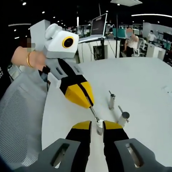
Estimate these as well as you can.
Q1. How much distance separates the camera from the spot at x=49, y=70? Reply in plain English.
A1. Depth: 13.0 centimetres.

Q2. Please verify whether the lens is less than 24 centimetres from the spot at x=110, y=88.
A2. No.

Q3. I'd like the distance from the camera to the spot at x=150, y=130. Reply in plain English.
A3. It's roughly 13.6 centimetres from the lens.

Q4. How far off is the spot at x=100, y=66 from whoever took this picture? Reply in plain English.
A4. Approximately 48.4 centimetres.

